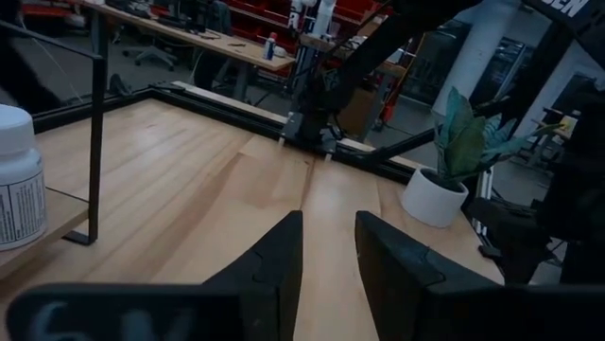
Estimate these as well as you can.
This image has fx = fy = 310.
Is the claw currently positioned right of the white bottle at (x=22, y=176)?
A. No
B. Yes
B.
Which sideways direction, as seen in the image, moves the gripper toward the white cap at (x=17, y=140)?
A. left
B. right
A.
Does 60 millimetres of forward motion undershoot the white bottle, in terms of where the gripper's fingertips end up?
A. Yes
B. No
A.
